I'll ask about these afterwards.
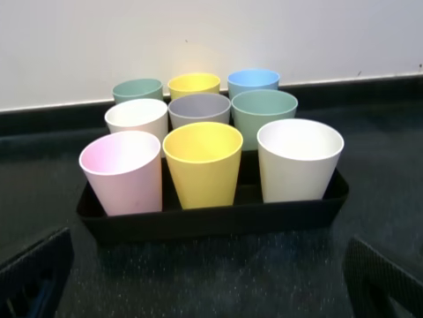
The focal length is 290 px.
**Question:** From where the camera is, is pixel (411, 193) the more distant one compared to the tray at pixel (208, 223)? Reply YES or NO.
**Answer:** YES

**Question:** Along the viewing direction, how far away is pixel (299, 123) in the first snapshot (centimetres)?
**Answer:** 28.6 cm

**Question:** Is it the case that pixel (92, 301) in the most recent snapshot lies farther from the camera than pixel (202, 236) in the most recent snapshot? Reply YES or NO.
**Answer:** NO

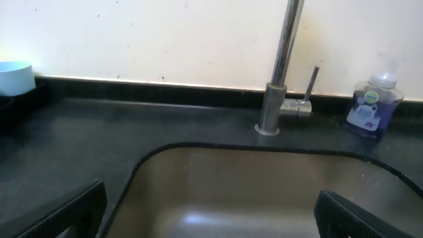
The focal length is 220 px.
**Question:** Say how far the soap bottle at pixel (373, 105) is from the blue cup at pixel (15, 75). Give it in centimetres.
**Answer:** 68.4 cm

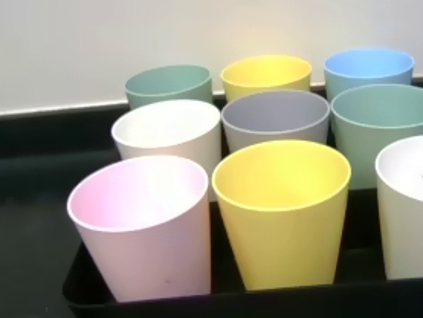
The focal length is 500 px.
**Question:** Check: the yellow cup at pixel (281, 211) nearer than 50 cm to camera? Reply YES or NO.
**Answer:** YES

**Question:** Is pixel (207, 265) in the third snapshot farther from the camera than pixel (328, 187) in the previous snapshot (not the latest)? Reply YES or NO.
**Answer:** NO

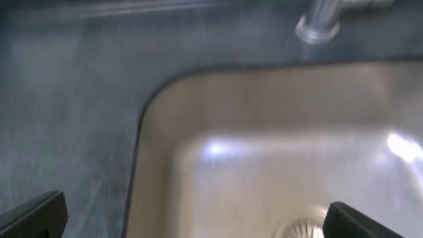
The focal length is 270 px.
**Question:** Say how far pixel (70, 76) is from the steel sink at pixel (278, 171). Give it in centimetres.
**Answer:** 33.0 cm

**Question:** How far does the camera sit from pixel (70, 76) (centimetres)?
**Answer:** 32.1 cm

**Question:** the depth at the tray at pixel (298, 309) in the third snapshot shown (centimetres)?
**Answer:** 25.6 cm

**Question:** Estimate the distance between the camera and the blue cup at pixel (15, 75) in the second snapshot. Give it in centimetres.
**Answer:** 40.2 cm

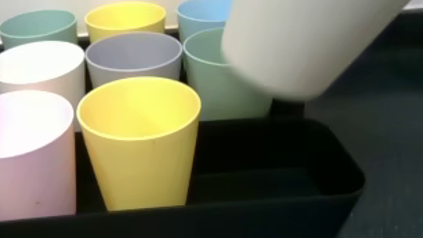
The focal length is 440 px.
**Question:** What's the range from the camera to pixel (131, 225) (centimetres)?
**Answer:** 25.6 cm

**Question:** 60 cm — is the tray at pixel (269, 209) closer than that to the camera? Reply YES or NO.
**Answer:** YES

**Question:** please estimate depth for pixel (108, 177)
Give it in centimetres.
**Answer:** 25.4 cm

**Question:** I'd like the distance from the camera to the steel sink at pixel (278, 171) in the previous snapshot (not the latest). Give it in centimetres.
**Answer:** 42.8 cm

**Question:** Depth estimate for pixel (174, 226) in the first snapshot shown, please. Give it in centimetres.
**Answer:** 26.8 cm

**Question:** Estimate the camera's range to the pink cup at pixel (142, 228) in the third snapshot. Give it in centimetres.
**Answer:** 24.2 cm

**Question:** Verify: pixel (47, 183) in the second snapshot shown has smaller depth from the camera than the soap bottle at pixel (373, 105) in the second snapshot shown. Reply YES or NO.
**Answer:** YES

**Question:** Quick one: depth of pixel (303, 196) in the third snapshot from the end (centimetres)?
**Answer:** 29.4 cm

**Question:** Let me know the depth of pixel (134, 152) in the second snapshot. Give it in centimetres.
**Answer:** 34.4 cm

